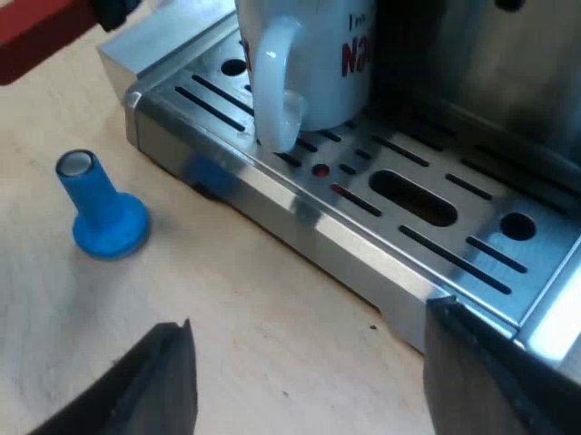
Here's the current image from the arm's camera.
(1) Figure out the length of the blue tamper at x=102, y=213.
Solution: 7.4 centimeters
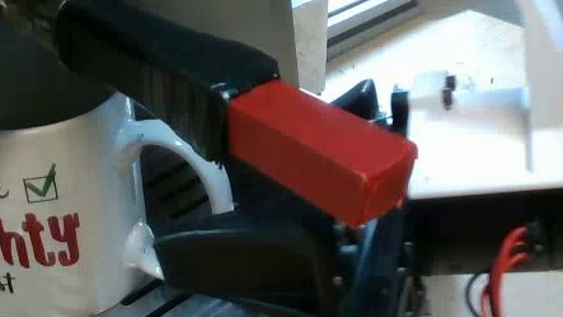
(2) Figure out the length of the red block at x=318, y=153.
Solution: 4.9 centimeters
